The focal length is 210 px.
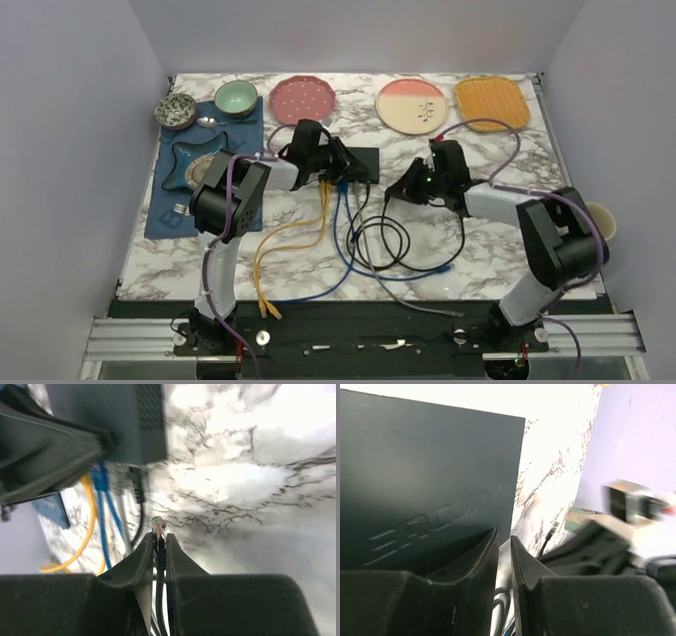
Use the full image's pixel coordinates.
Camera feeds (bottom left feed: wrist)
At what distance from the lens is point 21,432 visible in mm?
142

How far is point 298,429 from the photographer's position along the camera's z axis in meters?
0.091

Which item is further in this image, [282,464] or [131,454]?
[131,454]

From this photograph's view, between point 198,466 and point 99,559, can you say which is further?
point 99,559

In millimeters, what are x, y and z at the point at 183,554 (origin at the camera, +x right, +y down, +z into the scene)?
(7, 22, 104)

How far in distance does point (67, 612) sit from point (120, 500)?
0.173 m

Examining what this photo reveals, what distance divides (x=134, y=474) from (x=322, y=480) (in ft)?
0.391

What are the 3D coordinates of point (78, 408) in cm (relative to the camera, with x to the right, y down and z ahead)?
(-8.0, -9.0, 17.9)

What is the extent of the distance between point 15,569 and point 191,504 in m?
0.726

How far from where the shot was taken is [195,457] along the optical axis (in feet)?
0.448

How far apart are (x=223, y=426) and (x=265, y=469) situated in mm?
34

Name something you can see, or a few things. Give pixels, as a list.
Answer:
- clear plug (158, 526)
- yellow cable (92, 526)

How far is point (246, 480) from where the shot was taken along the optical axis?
11.6 centimetres

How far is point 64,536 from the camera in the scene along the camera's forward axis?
0.467 meters

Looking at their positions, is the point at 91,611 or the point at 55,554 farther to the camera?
the point at 55,554

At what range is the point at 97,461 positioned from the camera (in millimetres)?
161

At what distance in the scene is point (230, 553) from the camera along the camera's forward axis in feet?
0.459

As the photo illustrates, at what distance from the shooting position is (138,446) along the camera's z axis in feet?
0.440
